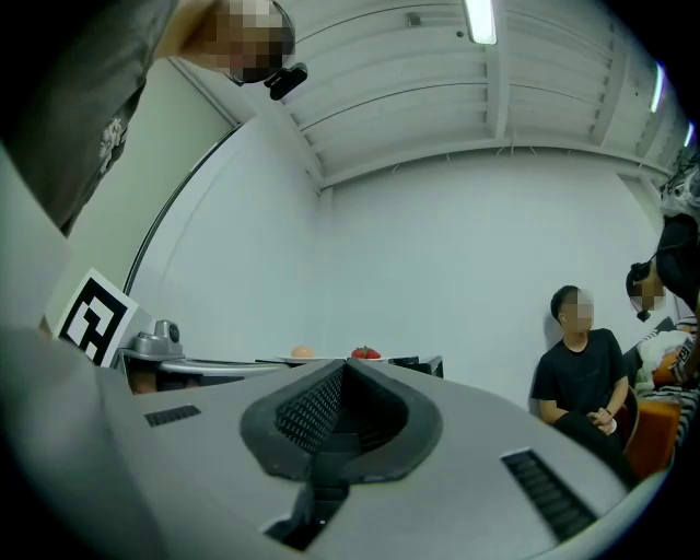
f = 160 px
From the look of it, the surface at (x=294, y=304) is 105.3 centimeters from the camera.
The nearer to the camera, of the peach-coloured food at (x=301, y=352) and the surface at (x=329, y=178), is the peach-coloured food at (x=301, y=352).
From the viewpoint of this photo, the strawberries at (x=365, y=352) are 37.1 centimeters away.
Between the strawberries at (x=365, y=352) and the surface at (x=401, y=224), the distance is 110.1 centimeters.
Looking through the camera, the surface at (x=244, y=307) is about 70.5 centimeters away.
The Euclidean distance from the surface at (x=294, y=304) to the peach-coloured food at (x=301, y=352) measures 74.6 centimeters.
The vector from the surface at (x=342, y=308) to the surface at (x=342, y=257) has a length of 42.1 centimeters.
